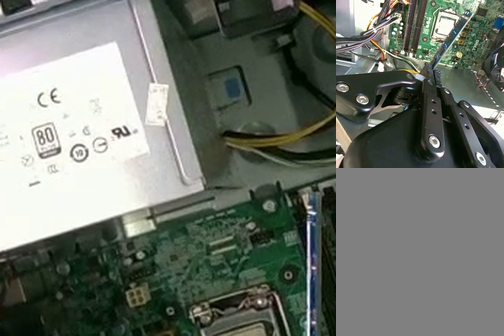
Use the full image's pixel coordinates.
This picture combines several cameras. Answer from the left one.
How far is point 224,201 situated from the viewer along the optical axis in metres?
0.353

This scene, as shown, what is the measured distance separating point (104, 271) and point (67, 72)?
172mm

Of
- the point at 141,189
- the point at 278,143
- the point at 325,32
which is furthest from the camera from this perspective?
the point at 325,32

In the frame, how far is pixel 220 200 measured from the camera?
35.4cm

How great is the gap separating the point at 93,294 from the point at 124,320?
0.024 m

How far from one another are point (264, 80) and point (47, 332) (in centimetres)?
20.3

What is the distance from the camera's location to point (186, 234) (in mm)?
354

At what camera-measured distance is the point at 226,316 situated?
0.342 m

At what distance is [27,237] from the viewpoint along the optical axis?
224 mm

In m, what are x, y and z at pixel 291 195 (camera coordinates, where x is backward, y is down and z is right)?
(-0.338, 0.017, 0.073)

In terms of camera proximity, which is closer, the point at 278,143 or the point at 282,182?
the point at 278,143

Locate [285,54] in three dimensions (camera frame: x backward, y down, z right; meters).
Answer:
(-0.353, -0.071, 0.073)

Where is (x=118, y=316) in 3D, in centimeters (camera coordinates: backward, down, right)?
(-35.5, 8.9, -2.8)

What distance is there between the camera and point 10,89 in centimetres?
22.7

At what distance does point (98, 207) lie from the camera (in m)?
0.219

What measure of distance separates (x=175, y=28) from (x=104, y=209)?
92mm

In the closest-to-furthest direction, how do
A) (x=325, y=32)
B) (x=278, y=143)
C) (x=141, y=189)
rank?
(x=141, y=189) < (x=278, y=143) < (x=325, y=32)

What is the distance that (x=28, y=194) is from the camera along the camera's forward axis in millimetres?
224

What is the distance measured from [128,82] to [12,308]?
0.562 feet

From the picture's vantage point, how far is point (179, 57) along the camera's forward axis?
9.79 inches

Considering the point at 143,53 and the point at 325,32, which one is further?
the point at 325,32

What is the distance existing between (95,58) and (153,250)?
0.165 metres

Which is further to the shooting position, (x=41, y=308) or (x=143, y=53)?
(x=41, y=308)
